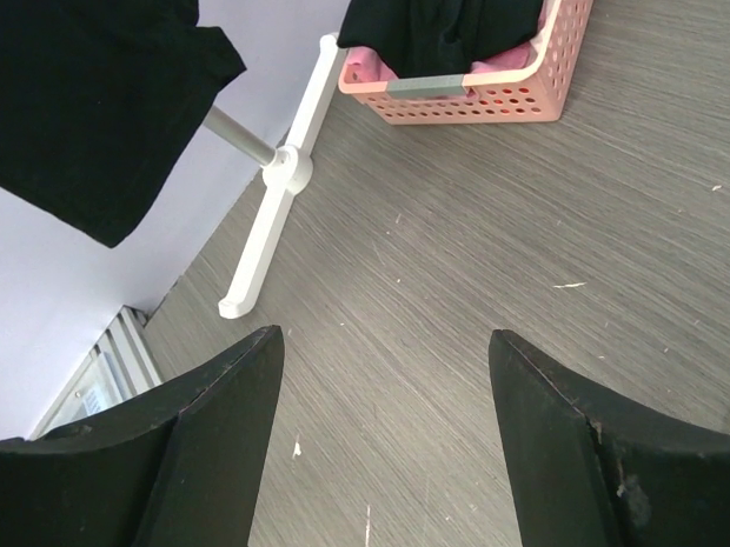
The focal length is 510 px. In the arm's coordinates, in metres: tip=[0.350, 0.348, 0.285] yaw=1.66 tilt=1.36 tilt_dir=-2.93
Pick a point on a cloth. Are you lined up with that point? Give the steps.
Cloth: pixel (407, 25)
Where the gripper would land if it went straight down: (582, 447)
Offset right in the picture ≈ -0.076 m
Offset up in the picture ≈ 0.376 m
Picture right, in the arm's axes = (cos(yaw), sin(yaw)) = (cos(1.66), sin(1.66)) = (-0.089, 0.996)
Picture up, in the arm's axes = (-sin(yaw), cos(yaw)) = (-0.996, -0.089)
Move = offset right * picture right + offset up * picture up = -0.076 * (-0.089, 0.996) + 0.376 * (-0.996, -0.089) = (-0.368, -0.109) m
Target = tip + move = (0.350, 0.348) + (-0.368, -0.109) = (-0.018, 0.239) m
Length of the move = sqrt((-0.368)^2 + (-0.109)^2) = 0.384 m
Lined up (within 0.02 m)? 0.384 >= 0.02, so no
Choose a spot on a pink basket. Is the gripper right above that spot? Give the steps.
Pink basket: pixel (518, 95)
Where the gripper would land if it went straight down: (582, 447)
Offset right in the picture ≈ 0.007 m (as if seen from straight overhead; perspective puts the point's pixel left of the landing spot)
Offset up in the picture ≈ 0.274 m
Picture right, in the arm's axes = (cos(yaw), sin(yaw)) = (cos(1.66), sin(1.66)) = (-0.089, 0.996)
Picture up, in the arm's axes = (-sin(yaw), cos(yaw)) = (-0.996, -0.089)
Move = offset right * picture right + offset up * picture up = 0.007 * (-0.089, 0.996) + 0.274 * (-0.996, -0.089) = (-0.274, -0.017) m
Target = tip + move = (0.350, 0.348) + (-0.274, -0.017) = (0.076, 0.331) m
Length of the move = sqrt((-0.274)^2 + (-0.017)^2) = 0.275 m
Lined up (within 0.02 m)? 0.275 >= 0.02, so no
